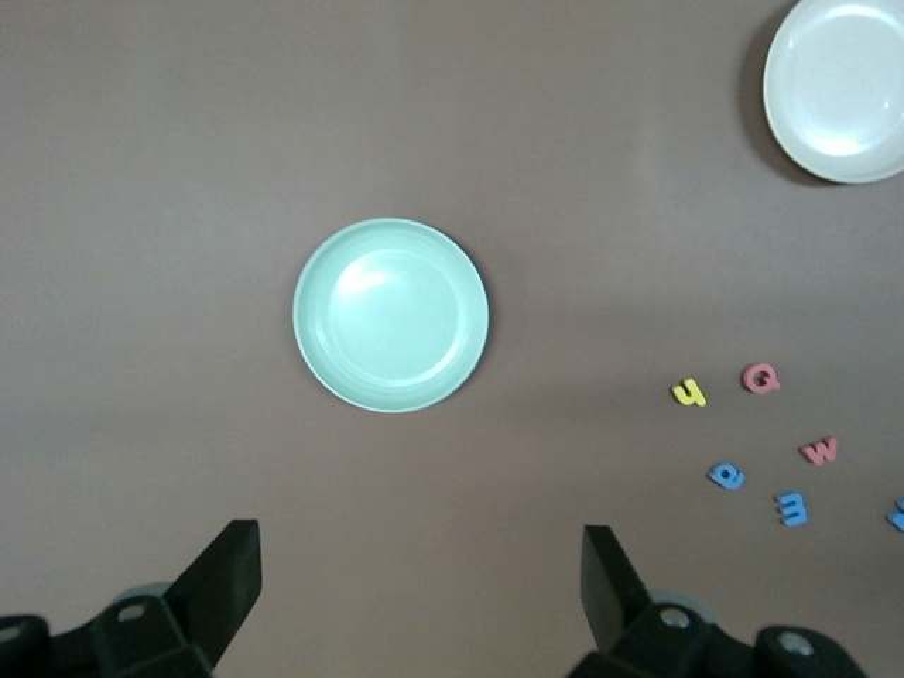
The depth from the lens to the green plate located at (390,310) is 0.578 m.
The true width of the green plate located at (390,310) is 0.199 m.
